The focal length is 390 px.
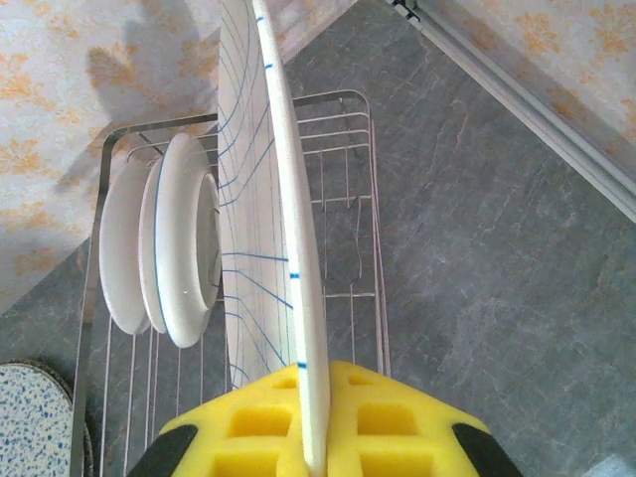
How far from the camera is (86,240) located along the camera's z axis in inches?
21.96

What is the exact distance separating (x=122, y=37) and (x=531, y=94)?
1.456 ft

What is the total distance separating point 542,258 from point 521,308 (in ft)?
0.184

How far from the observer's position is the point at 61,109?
0.391 meters

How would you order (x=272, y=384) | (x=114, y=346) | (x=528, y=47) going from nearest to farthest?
(x=272, y=384) → (x=528, y=47) → (x=114, y=346)

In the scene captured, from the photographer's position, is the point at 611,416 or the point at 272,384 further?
the point at 611,416

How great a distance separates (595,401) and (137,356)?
1.697ft

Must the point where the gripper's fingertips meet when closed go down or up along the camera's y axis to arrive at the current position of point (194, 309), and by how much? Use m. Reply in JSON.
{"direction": "down", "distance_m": 0.028}

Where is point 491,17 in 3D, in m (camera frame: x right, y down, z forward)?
(0.201, -0.258, 0.456)

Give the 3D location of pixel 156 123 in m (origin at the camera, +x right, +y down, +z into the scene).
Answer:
(-0.183, -0.123, 0.426)

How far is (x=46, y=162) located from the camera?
0.426 metres

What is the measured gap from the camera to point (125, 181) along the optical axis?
34.9cm

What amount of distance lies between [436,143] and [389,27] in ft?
0.569

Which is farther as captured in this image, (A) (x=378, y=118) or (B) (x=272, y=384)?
(A) (x=378, y=118)

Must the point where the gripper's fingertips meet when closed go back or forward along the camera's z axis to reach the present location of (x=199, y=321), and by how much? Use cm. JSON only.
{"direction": "forward", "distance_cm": 25.2}

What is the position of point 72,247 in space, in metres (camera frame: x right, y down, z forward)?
(-0.359, 0.018, 0.553)

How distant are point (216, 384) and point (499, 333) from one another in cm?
32.7

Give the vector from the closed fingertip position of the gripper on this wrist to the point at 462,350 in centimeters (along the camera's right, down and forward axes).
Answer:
(14.6, 8.5, 31.0)

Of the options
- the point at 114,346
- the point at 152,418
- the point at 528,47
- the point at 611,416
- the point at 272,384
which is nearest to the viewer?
the point at 272,384

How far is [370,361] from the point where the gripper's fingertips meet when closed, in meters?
0.351

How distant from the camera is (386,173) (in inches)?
18.12

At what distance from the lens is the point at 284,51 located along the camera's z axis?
510 mm

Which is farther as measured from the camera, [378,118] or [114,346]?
[114,346]

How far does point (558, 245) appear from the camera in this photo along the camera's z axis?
1.308ft

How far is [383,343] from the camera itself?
42.1cm

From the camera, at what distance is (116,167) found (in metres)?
0.490

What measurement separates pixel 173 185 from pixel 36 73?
7.51 inches
